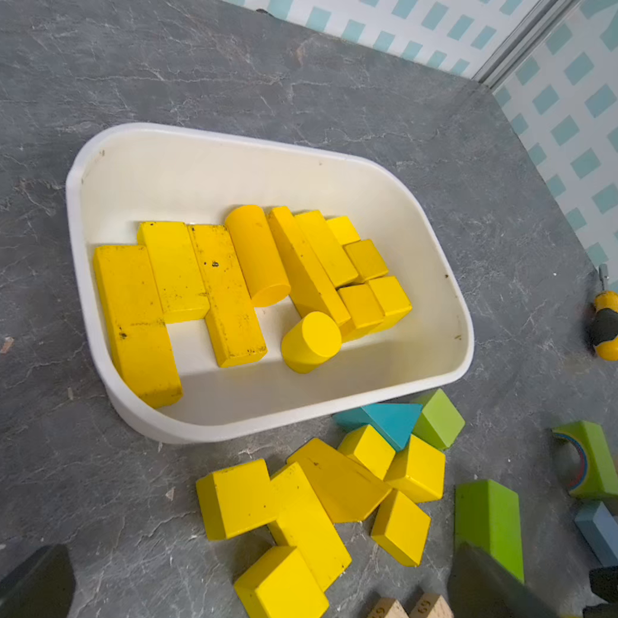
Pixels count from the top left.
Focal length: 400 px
Seen from in front of a backlit sign showing this photo, does the yellow block located at (230, 319) appear to the right or left of the teal block located at (392, 419)? -> Left
If objects are stored in an array ordered by image column, with index 0 at the left, which gets the last index: the teal block located at (392, 419) or the yellow bar located at (163, 238)? -> The teal block
If the yellow bar located at (163, 238) and the yellow cube located at (277, 589) swapped places, on which side of the yellow cube located at (277, 589) would the yellow bar located at (163, 238) then be in the image, left or right? -> Right
Using top-left origin pixel coordinates, which of the yellow block located at (230, 319) or the yellow cube located at (277, 589) has the minimum vertical coordinate? -> The yellow block
Suppose the picture is drawn on a screen starting at its bottom row. Which shows up first, the yellow block located at (230, 319) or the teal block located at (392, 419)? -> The teal block
